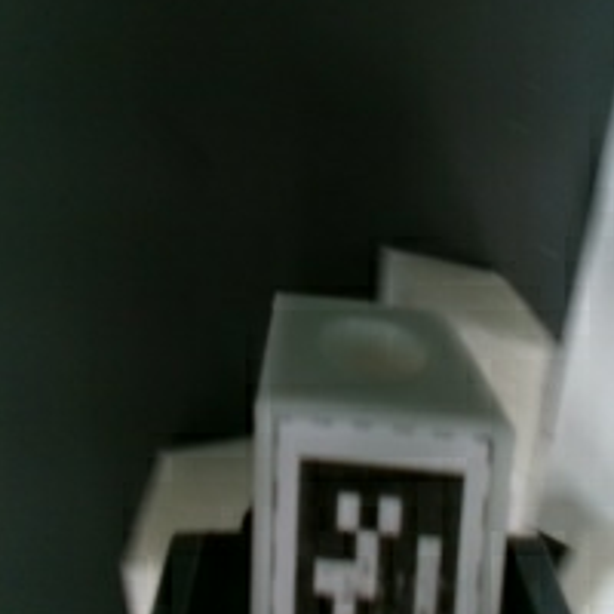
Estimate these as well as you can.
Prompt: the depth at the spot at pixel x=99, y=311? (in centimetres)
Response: Roughly 13.4 centimetres.

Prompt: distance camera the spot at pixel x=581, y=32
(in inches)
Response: Roughly 4.7 inches.

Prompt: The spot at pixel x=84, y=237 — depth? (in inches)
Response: Roughly 5.1 inches.

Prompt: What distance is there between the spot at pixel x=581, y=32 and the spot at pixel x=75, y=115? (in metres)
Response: Roughly 0.128 metres.

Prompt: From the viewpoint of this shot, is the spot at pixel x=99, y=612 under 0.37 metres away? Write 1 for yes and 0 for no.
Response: 1

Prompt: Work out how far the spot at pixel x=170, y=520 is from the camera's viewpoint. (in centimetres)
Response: Roughly 12.2 centimetres.

